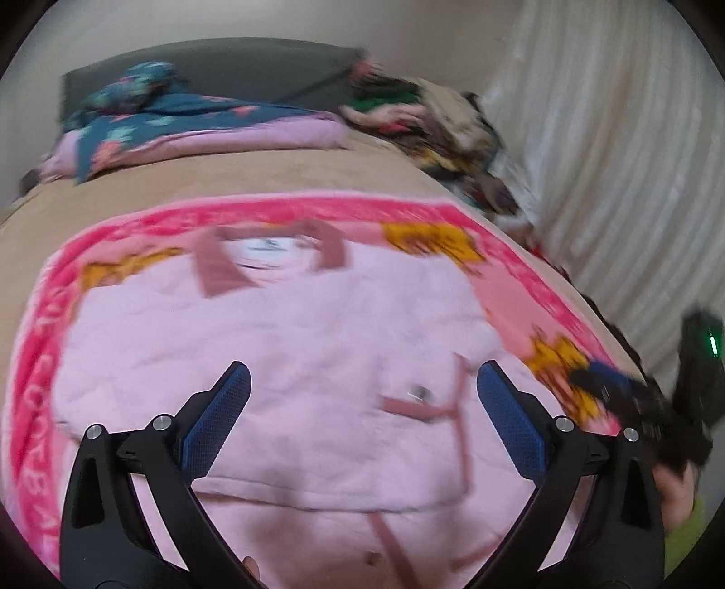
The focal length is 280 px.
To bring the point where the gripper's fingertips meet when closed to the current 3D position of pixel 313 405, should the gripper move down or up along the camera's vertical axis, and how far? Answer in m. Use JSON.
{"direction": "down", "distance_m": 0.066}

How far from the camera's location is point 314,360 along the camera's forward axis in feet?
0.783

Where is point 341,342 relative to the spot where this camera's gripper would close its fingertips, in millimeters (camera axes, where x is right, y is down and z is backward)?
(-20, 17, -131)

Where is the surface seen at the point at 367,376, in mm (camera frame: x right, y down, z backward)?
(5, 79, -241)

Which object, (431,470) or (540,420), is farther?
(431,470)

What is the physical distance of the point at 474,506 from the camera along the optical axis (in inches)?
6.98

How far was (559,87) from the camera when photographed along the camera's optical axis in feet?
3.392

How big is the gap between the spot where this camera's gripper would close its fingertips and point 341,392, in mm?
114

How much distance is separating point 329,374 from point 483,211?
1557 mm

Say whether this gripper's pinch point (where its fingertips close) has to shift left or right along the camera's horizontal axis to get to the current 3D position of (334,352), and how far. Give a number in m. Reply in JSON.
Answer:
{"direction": "left", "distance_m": 0.025}

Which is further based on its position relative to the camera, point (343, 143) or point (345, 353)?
point (343, 143)

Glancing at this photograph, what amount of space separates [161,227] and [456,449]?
58.2cm

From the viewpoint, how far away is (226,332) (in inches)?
8.98

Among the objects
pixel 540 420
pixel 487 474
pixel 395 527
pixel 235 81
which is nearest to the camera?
pixel 540 420

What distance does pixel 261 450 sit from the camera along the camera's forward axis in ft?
0.643

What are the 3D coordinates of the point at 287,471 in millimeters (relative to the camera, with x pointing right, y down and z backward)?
(-61, 150, -187)

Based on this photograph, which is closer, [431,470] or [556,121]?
[431,470]

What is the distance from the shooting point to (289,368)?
22.3cm

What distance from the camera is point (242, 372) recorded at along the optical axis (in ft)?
0.338

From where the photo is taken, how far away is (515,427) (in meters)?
0.075

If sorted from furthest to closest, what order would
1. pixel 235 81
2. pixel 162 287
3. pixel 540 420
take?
pixel 235 81, pixel 162 287, pixel 540 420

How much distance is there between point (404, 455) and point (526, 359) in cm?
26.0

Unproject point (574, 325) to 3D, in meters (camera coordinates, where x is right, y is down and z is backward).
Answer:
(0.444, 0.077, -0.459)

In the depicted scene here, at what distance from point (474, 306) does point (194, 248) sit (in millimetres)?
409

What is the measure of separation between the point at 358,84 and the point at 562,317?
1.899 metres

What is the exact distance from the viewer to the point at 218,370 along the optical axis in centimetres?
19.7

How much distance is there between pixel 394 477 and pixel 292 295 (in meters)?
0.212
